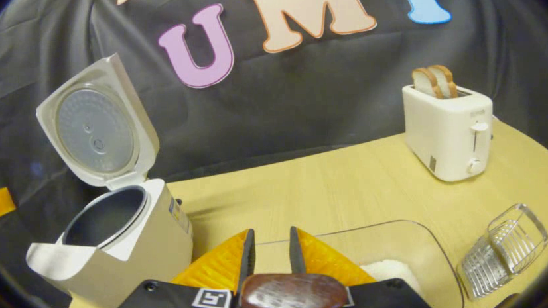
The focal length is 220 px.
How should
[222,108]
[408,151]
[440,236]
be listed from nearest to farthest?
[440,236] → [408,151] → [222,108]

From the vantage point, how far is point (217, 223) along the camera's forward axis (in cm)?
43.9

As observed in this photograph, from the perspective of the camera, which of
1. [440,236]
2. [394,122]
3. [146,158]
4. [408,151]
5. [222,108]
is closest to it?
[440,236]

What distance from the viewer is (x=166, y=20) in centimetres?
55.1

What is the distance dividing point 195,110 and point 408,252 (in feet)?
2.442

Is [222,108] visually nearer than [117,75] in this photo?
No

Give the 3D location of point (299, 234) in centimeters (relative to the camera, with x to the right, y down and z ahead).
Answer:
(1.7, 6.0, 13.1)

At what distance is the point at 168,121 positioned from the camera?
29.00 inches

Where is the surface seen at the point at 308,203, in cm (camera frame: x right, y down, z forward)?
(7.1, 11.7, 43.0)

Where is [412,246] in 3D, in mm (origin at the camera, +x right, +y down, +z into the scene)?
(205, 158, 237)

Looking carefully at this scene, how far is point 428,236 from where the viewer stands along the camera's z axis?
0.238 metres

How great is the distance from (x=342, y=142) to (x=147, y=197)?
1.902 ft

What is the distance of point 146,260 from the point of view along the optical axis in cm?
19.9

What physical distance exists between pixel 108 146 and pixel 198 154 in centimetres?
47.5

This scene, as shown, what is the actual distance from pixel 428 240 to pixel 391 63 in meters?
0.551

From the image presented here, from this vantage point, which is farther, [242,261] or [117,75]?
[117,75]

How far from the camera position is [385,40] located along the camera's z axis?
0.485 meters

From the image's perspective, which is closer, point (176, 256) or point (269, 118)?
point (176, 256)

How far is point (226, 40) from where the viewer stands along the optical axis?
570 mm

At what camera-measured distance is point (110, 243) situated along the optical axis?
189 mm

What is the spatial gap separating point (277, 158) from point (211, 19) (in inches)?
23.18

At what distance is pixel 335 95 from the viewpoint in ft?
1.974

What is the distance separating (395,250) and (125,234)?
374 mm
